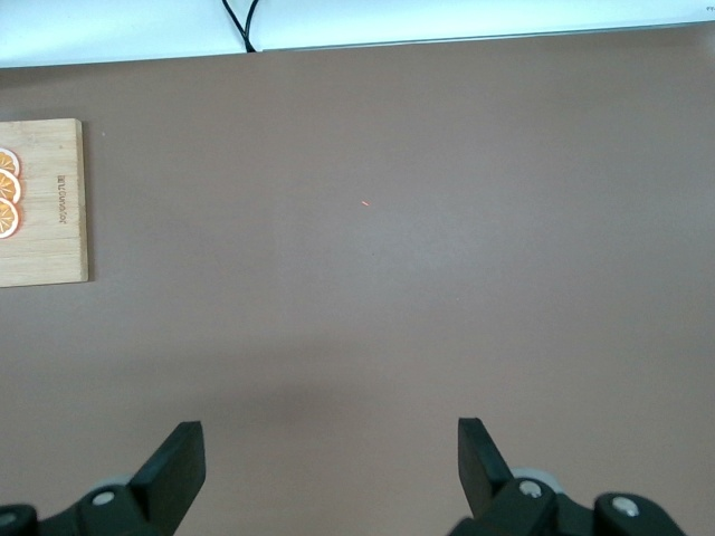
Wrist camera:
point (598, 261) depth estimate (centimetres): 63.8
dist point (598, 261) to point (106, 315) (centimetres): 72.9
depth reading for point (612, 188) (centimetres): 64.2
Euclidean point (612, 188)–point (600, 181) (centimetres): 2.1
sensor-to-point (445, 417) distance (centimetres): 62.9
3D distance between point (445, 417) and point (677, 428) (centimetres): 34.5
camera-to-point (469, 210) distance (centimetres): 63.9
